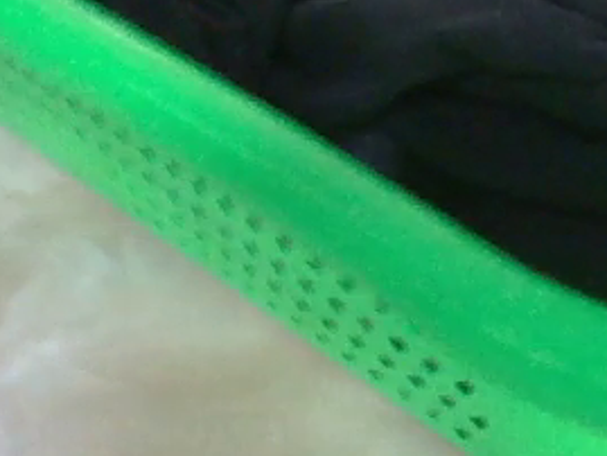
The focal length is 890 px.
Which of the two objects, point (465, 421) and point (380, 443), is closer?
point (465, 421)

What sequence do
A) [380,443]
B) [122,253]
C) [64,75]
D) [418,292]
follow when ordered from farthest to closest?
1. [122,253]
2. [380,443]
3. [64,75]
4. [418,292]

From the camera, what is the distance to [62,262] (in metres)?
0.235

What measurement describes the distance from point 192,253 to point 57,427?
5.2 centimetres

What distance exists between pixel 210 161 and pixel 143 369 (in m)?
0.095

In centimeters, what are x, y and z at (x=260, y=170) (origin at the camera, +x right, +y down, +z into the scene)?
(-0.6, -0.8, 12.9)

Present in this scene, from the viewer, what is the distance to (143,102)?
136 millimetres

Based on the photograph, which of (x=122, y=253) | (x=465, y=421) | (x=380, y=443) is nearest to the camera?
(x=465, y=421)

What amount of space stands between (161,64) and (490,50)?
5.8 centimetres

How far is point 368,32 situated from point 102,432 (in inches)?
4.13

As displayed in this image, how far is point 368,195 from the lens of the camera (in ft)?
0.407

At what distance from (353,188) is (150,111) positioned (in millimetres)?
34

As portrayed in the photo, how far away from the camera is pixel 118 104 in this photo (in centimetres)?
13.8

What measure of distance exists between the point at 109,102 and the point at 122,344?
0.092m

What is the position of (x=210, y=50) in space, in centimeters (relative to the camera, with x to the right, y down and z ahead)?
(-2.0, -3.9, 19.7)

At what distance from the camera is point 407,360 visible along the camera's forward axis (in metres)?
0.170

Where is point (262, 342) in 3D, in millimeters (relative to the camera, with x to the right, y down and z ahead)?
(-9, 28, 218)

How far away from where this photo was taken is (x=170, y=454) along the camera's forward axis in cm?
19.8

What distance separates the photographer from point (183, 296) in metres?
0.228

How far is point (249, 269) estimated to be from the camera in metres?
0.198

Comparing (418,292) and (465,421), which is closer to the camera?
(418,292)

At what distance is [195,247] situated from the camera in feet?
0.711
